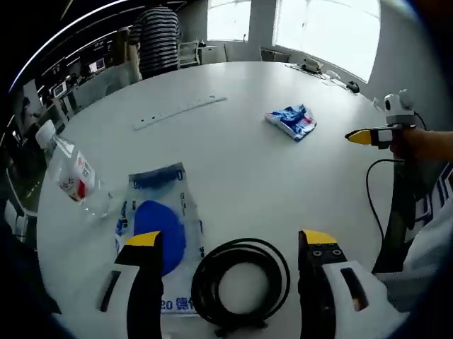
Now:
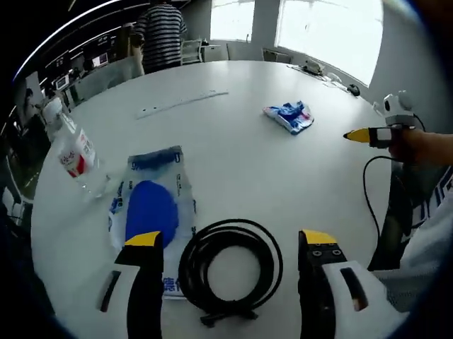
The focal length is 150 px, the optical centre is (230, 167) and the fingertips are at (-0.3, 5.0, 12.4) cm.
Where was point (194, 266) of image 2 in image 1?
[205, 286]
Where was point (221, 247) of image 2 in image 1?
[230, 265]
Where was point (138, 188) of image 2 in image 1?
[142, 209]
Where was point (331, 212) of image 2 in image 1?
[335, 218]
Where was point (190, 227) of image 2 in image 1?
[198, 248]
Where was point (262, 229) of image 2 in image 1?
[270, 247]
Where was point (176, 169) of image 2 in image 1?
[179, 188]
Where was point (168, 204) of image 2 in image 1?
[174, 224]
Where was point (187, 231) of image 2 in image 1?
[195, 251]
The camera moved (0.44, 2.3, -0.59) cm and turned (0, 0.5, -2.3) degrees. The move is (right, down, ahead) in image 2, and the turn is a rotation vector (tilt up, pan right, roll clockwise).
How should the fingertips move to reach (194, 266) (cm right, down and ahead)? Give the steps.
Same point in image 1: (205, 286)
Lens distortion: too large to triangulate
Estimated depth ~ 13.0 cm
Right of the camera ~ -3.9 cm
Down from the camera ~ 10.5 cm
From the fingertips = (right, down, depth) - fingertips = (-3.9, 10.5, 13.0) - (-0.3, 5.0, 12.4) = (-3.6, 5.5, 0.6) cm
If I closed now, would that point be between the fingertips? no
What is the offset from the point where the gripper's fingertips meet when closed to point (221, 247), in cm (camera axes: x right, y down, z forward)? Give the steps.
Same point in image 1: (230, 265)
Lens distortion: too large to triangulate
Estimated depth ~ 15.7 cm
Right of the camera ~ -1.1 cm
Down from the camera ~ 9.4 cm
From the fingertips = (right, down, depth) - fingertips = (-1.1, 9.4, 15.7) - (-0.3, 5.0, 12.4) = (-0.8, 4.4, 3.3) cm
If I closed now, would that point be between the fingertips? no
